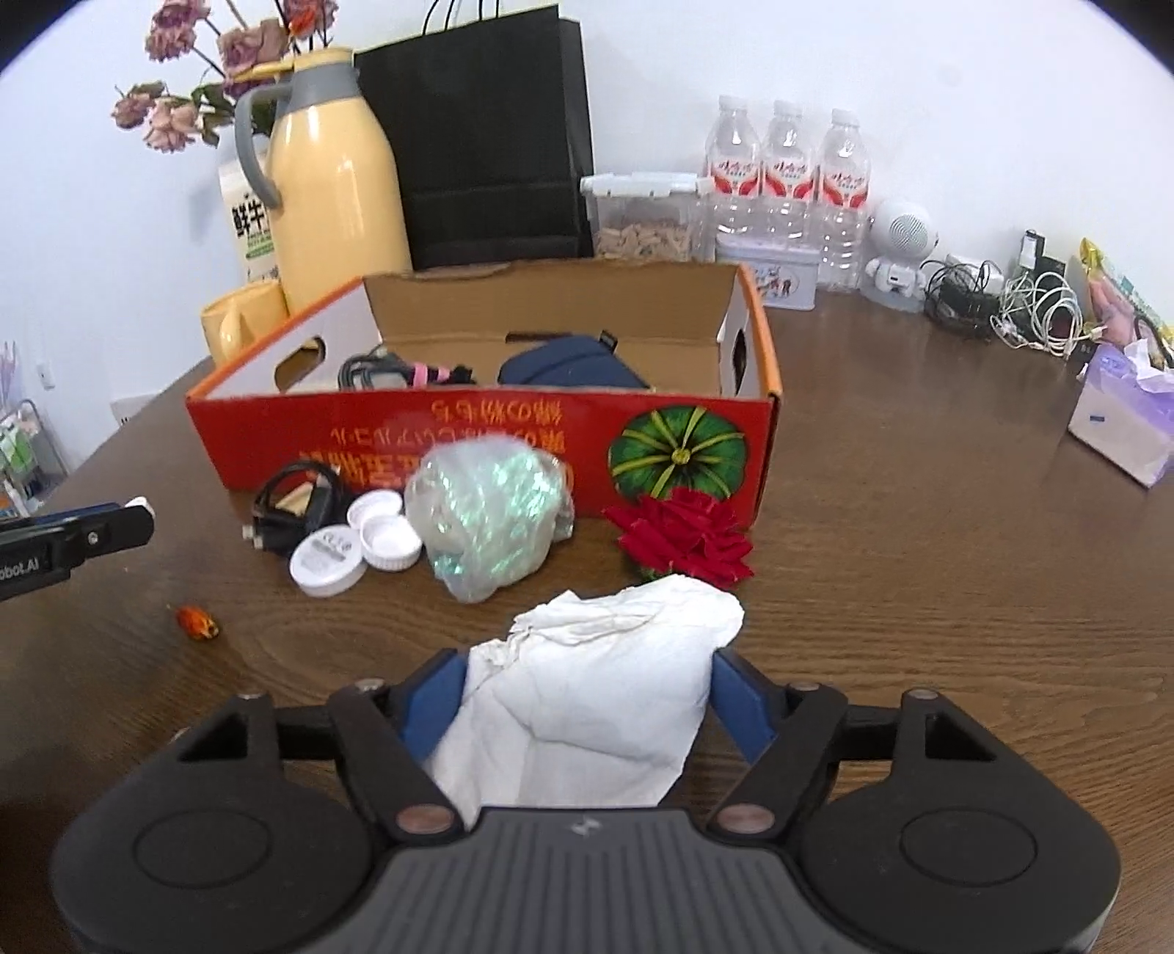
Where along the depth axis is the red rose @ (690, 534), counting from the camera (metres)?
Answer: 0.203m.
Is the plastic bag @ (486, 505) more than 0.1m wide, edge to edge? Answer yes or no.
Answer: No.
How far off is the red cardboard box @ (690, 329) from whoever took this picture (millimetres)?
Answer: 413mm.
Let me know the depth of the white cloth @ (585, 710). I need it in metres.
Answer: 0.127m.
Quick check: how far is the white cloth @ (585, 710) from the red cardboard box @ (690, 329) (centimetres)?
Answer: 36.0cm.
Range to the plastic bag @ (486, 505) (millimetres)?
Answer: 199mm.
